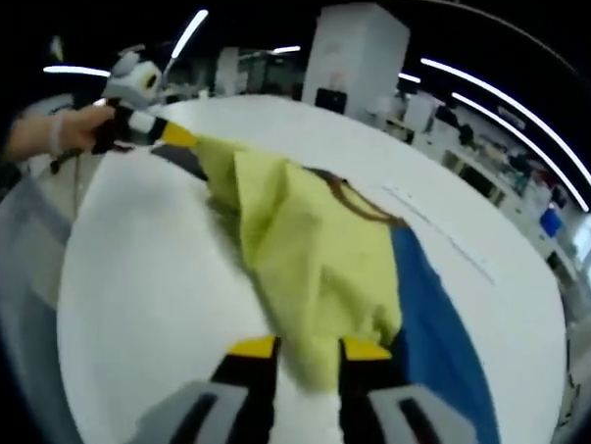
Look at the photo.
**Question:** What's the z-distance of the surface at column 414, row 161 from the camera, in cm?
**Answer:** ~64.3 cm

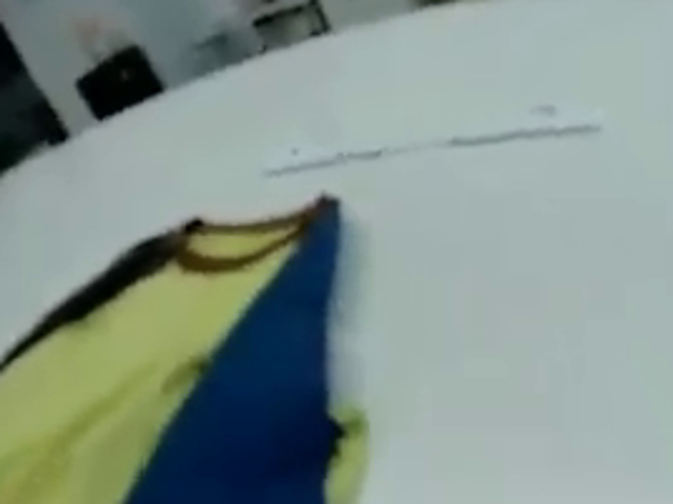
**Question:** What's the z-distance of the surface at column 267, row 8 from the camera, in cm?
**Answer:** ~235.3 cm

